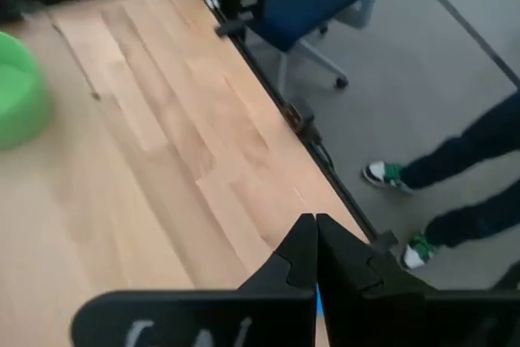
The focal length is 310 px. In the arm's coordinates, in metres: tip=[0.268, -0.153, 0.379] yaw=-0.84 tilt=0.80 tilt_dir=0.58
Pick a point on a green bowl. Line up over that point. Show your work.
Green bowl: at (14, 104)
Where the gripper would land: (258, 302)
Error right in the image ~ -0.248 m
Error up in the image ~ 0.158 m
Image right, in the arm's axes = (cos(yaw), sin(yaw)) = (cos(-0.84), sin(-0.84)) = (0.667, -0.745)
Image up, in the arm's axes = (-sin(yaw), cos(yaw)) = (0.745, 0.667)
Move = error right * image right + error up * image up = -0.248 * (0.667, -0.745) + 0.158 * (0.745, 0.667) = (-0.048, 0.290) m
Target = tip + move = (0.268, -0.153) + (-0.048, 0.290) = (0.220, 0.137) m
Distance to move = sqrt((-0.048)**2 + 0.290**2) = 0.294 m
Lined up to begin with (within 0.02 m)? 0.294 >= 0.02, so no
